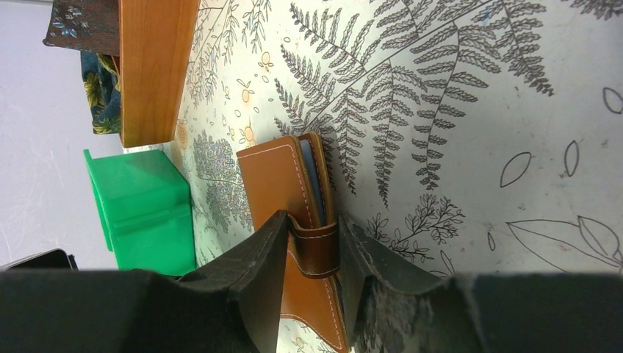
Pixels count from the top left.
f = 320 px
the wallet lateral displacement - 1.3 cm to the left
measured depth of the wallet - 14.9 cm
